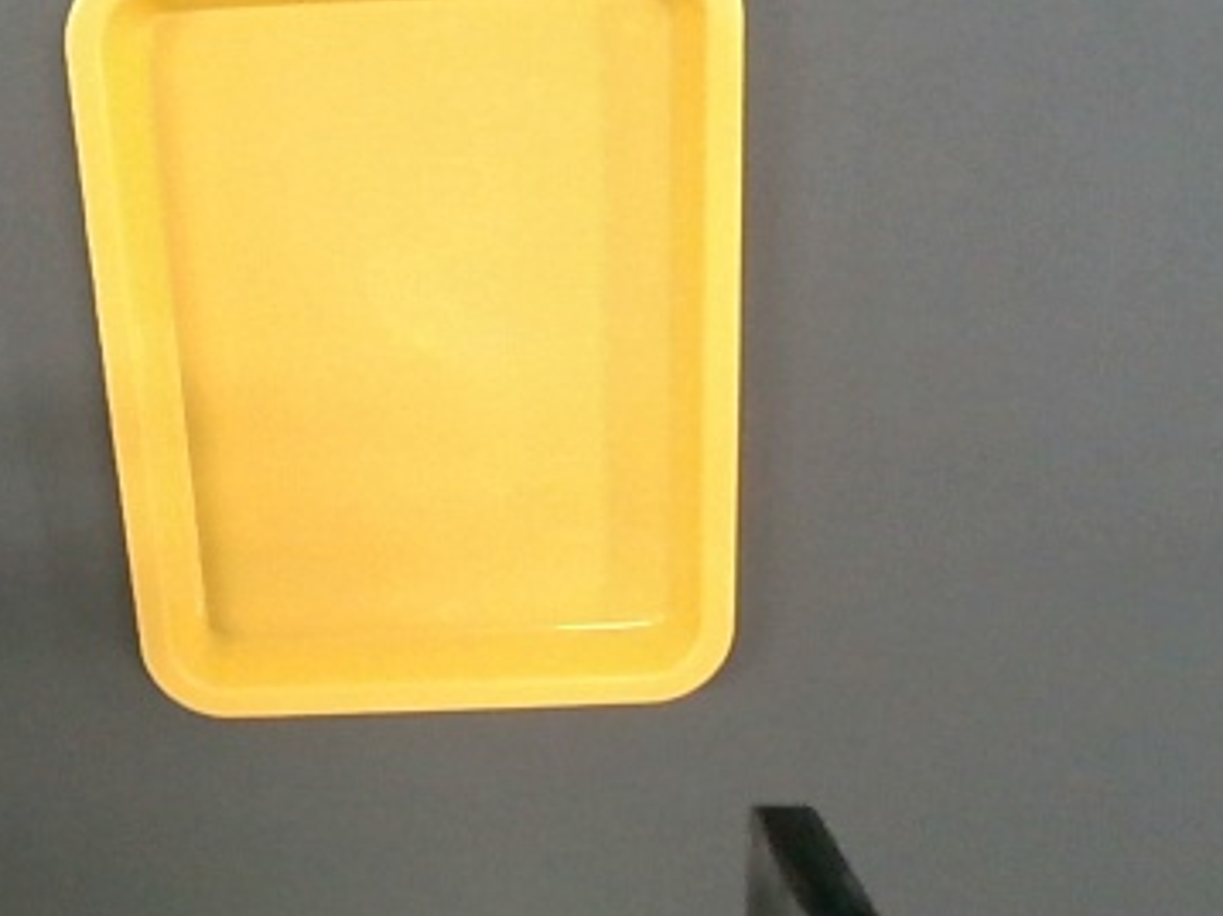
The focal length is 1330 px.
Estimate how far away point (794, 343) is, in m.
0.575
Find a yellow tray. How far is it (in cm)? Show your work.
Location: (408, 186)
Opposite edges: (100, 334), (735, 311)
Apparent size = sqrt((735 - 100)^2 + (334 - 311)^2) = 635 px
Actual size ≈ 26.4 cm
Distance = focal length * actual size / apparent size = 1330 * 26.4 / 635 = 55.3 cm
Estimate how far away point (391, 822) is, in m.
0.650
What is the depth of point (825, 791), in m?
0.639
